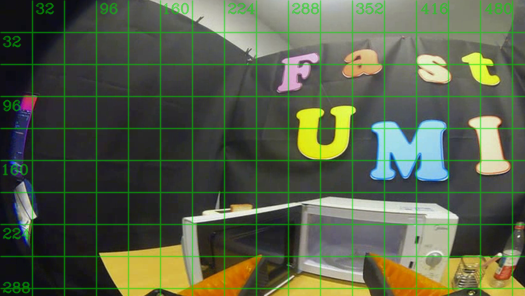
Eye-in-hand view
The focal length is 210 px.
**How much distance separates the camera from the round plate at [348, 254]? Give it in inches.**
Roughly 20.2 inches.

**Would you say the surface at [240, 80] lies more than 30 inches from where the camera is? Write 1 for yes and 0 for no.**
1

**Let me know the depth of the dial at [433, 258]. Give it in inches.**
Roughly 10.0 inches.

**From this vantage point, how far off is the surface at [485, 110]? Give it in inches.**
Roughly 19.2 inches.

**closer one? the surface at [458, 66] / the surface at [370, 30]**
The surface at [458, 66].

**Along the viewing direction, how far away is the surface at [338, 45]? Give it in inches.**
Roughly 43.6 inches.

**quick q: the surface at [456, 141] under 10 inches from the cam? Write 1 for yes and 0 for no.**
0

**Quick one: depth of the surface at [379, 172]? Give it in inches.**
Roughly 29.9 inches.

